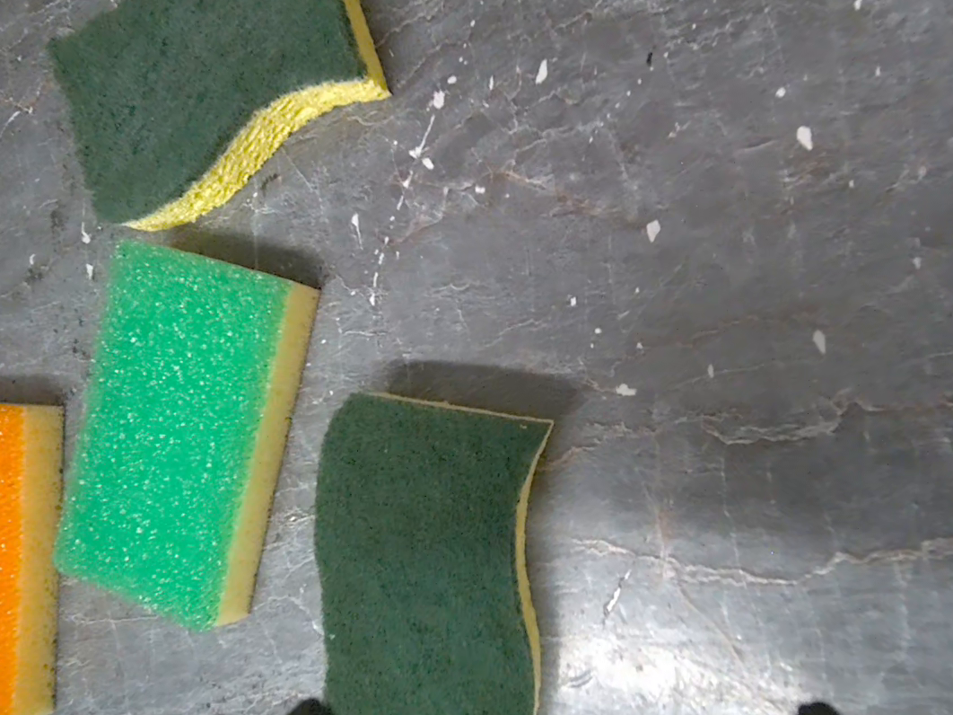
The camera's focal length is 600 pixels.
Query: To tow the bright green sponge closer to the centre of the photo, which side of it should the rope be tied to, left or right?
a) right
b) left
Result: a
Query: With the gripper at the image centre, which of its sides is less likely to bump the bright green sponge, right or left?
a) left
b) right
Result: b
